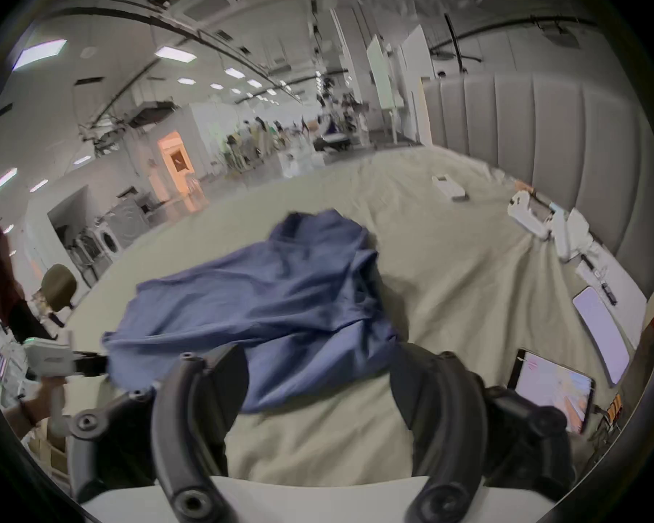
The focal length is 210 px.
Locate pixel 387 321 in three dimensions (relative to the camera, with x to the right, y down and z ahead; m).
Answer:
(0.066, 0.064, 0.212)

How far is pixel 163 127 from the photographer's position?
4610 millimetres

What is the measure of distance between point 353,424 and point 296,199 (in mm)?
550

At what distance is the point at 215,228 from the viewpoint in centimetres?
59.0

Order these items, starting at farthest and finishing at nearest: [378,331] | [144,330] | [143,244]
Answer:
1. [143,244]
2. [144,330]
3. [378,331]

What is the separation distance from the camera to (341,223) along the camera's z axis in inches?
14.90

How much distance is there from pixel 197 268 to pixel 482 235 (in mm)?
563

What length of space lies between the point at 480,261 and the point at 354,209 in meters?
0.28

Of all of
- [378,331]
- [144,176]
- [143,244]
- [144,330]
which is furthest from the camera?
[144,176]

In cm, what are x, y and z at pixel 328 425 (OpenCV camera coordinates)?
(0.3, 15.1, 15.1)

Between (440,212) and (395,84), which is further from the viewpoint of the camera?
(395,84)

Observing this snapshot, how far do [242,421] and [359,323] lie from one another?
16.6cm

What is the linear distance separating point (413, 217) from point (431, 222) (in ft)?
0.12

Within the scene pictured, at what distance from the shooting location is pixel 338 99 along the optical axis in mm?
3024

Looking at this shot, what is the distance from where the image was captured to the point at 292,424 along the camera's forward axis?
0.16 metres

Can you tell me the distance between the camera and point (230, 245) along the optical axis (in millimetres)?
464

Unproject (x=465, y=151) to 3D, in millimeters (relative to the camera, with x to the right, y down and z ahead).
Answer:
(562, -436, 630)

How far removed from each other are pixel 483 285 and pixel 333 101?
4086mm

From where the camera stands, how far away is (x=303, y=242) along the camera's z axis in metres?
0.37

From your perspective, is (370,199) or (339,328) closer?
(339,328)

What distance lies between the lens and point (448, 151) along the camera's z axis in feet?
1.99

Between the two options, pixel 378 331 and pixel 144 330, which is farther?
pixel 144 330

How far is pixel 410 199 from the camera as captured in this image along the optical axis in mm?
418
